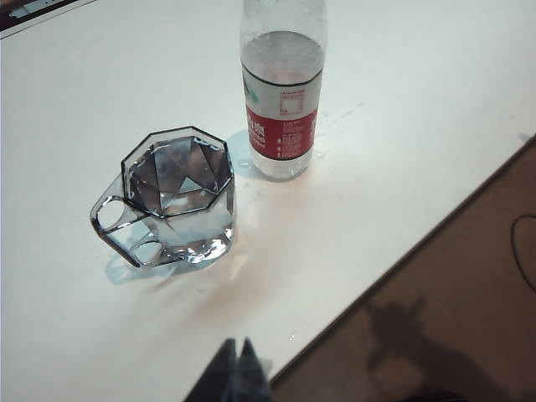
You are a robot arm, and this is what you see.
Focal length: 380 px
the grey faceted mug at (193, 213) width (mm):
94
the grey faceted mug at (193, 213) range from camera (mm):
261
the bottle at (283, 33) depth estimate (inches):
10.3
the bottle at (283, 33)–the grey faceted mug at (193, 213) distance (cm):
13.8
